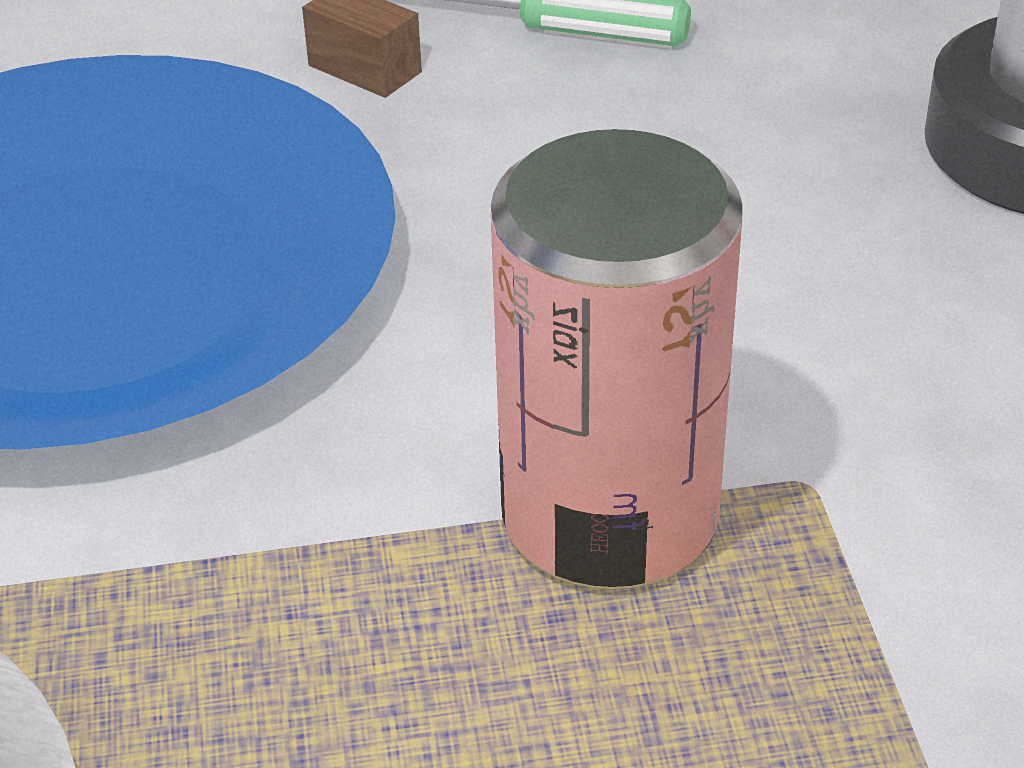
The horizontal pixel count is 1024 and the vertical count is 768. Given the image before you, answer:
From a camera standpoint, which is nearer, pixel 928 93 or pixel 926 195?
pixel 926 195

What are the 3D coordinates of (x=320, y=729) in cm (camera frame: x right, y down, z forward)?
(-5.3, 9.5, 51.0)

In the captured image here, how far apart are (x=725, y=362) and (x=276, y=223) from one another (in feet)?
0.74

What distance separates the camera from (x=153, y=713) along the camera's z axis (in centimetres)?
51.5

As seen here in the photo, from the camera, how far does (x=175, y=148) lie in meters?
0.70

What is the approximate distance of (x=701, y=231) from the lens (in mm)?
472

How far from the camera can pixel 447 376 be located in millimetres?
618

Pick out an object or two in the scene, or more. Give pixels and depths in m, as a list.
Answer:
- block (363, 42): 0.730 m

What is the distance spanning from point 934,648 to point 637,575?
0.284 feet

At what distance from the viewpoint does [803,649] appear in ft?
1.73

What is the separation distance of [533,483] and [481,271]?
15.1 centimetres

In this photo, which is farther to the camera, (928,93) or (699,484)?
(928,93)

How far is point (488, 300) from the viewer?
0.65 m

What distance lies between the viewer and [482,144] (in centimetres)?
71.6

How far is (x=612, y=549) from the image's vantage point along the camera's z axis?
0.53 m

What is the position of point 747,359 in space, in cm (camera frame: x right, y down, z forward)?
(7.9, -0.8, 62.1)

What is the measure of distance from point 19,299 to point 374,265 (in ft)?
0.42
